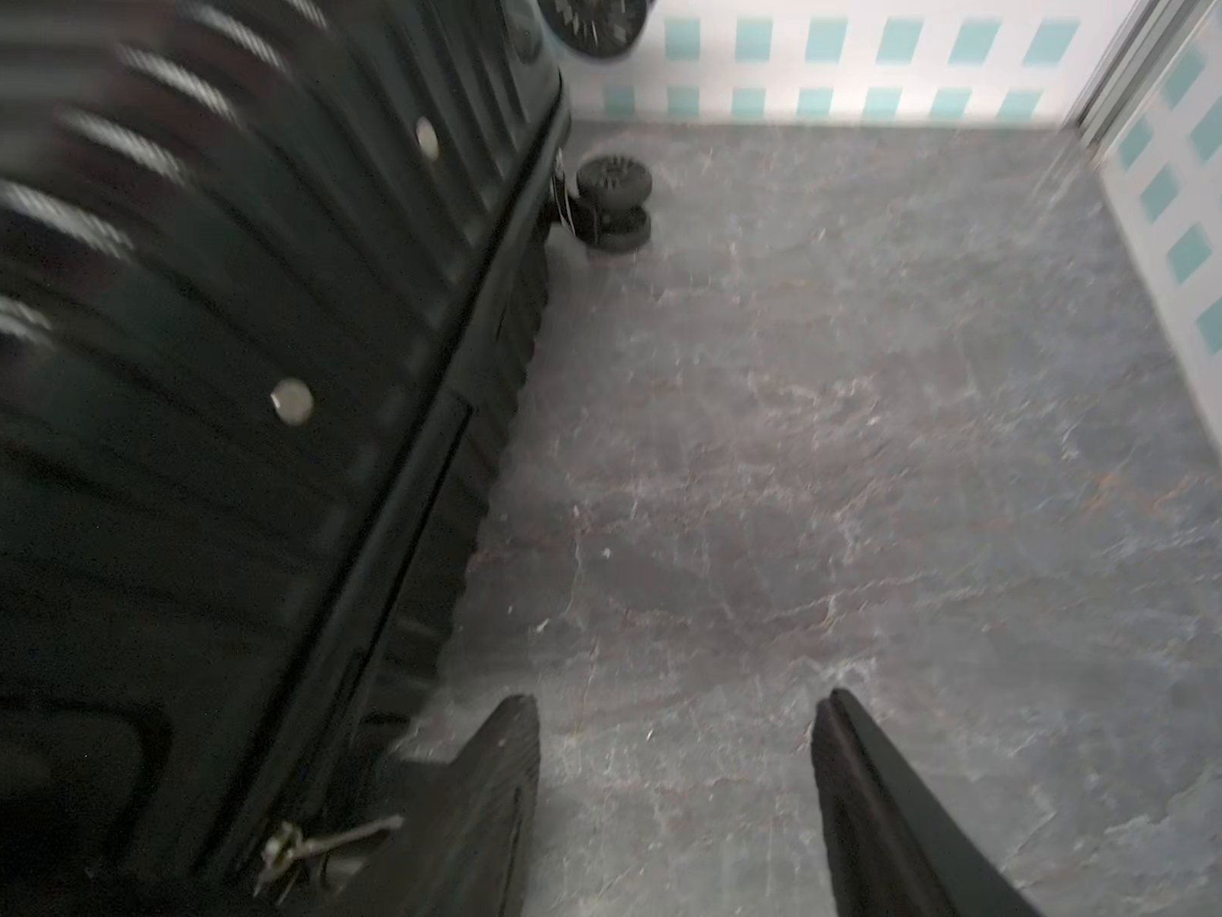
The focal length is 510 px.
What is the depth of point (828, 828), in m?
0.084
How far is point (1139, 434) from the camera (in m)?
0.312
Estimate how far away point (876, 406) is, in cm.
32.3
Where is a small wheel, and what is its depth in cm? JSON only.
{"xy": [614, 179], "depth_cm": 37.0}
